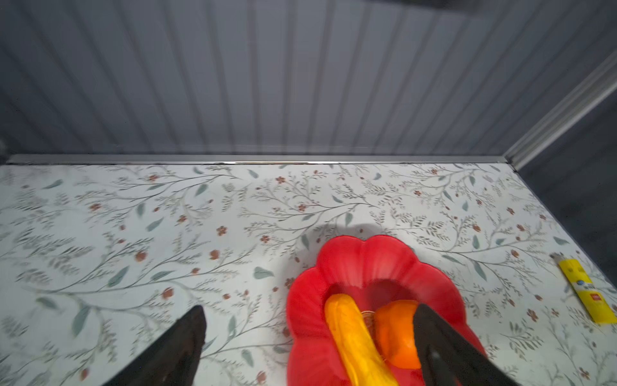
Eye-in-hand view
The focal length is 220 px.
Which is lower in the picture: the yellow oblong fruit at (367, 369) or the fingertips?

The yellow oblong fruit at (367, 369).

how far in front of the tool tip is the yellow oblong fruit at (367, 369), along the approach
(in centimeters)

7.4

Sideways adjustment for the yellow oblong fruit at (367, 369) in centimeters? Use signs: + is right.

6.9

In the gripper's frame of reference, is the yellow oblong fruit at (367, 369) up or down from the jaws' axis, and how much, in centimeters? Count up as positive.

-19.1

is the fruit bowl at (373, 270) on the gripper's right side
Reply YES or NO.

YES.

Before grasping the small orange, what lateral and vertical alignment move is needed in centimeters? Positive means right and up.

(10.4, -17.0)

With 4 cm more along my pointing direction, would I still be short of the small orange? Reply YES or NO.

YES.

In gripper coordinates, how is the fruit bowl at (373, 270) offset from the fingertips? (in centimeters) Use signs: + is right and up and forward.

(10.7, -17.0, 19.5)

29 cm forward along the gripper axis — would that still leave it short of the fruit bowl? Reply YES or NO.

NO.

